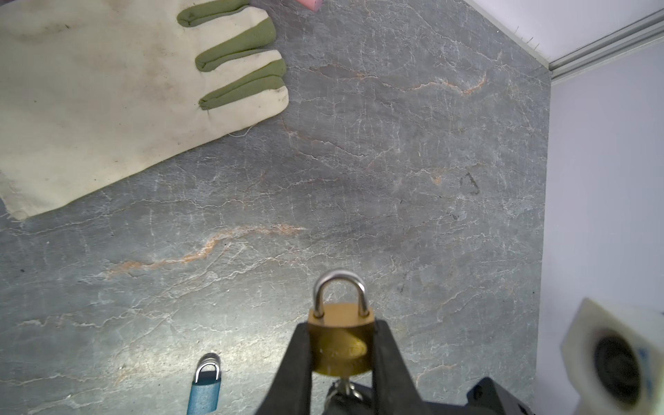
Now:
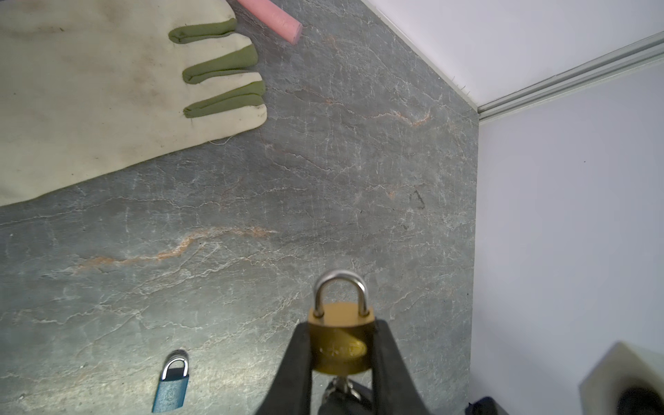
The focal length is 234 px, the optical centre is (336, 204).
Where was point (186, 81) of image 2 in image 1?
[199, 69]
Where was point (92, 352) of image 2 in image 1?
[129, 354]
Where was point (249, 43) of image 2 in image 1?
[265, 16]
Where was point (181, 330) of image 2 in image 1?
[211, 333]
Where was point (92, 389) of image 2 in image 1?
[131, 389]
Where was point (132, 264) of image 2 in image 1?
[159, 267]
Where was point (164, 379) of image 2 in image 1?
[197, 382]
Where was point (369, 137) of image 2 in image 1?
[409, 113]
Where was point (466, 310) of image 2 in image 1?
[531, 311]
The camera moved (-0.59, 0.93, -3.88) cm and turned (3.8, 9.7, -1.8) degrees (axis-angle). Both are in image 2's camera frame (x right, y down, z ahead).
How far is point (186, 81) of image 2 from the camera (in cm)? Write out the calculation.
Match in image 1: (199, 69)
Lens distortion: small, but non-square pixels can throw off triangulation
Depth ≈ 24.4 cm
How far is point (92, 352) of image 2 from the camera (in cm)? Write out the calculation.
Match in image 1: (129, 354)
Lens distortion: small, but non-square pixels can throw off triangulation
Depth ≈ 19.9 cm
